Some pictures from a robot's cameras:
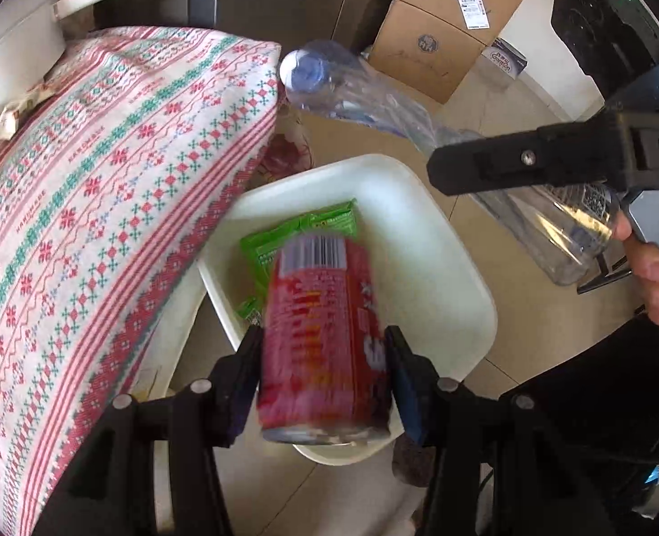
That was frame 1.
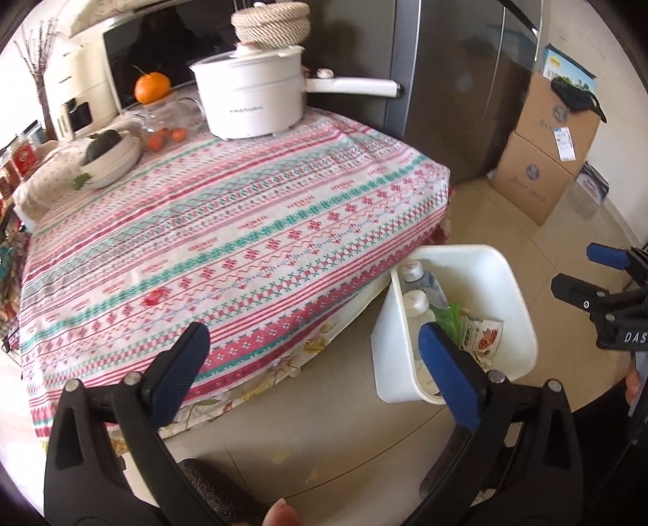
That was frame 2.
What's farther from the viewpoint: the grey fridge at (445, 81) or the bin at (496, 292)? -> The grey fridge
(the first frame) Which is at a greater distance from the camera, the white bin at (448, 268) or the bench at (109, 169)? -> The white bin
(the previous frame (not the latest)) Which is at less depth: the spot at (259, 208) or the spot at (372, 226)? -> The spot at (259, 208)
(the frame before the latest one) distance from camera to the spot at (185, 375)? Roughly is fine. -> About 368 mm
